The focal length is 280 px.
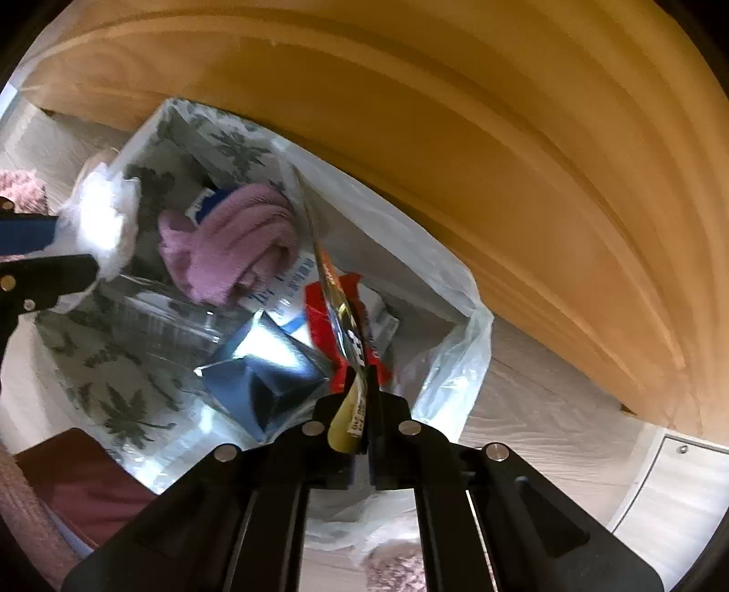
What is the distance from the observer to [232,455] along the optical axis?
0.197ft

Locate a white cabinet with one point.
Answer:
(673, 492)

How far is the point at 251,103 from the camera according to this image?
0.109 meters

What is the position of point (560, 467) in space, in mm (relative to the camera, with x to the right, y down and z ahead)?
(381, 319, 368)

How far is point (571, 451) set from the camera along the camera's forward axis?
0.372 meters

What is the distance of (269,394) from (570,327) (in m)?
0.231

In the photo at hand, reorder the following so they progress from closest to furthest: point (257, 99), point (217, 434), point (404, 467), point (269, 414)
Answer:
1. point (404, 467)
2. point (257, 99)
3. point (269, 414)
4. point (217, 434)

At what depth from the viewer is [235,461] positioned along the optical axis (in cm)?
5.8

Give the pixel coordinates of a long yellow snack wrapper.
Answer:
(338,291)

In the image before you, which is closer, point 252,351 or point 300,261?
point 252,351

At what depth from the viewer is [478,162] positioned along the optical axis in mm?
92

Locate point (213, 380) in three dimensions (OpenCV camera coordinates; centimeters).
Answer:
(-8.4, 4.4, 13.9)

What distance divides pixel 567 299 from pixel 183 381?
0.916 feet

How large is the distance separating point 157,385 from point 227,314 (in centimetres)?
8.6

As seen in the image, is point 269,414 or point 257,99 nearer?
point 257,99

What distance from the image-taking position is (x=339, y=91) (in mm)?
85

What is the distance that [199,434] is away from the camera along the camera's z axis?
0.515ft

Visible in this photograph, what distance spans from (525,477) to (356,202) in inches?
4.76

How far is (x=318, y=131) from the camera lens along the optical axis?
117 mm
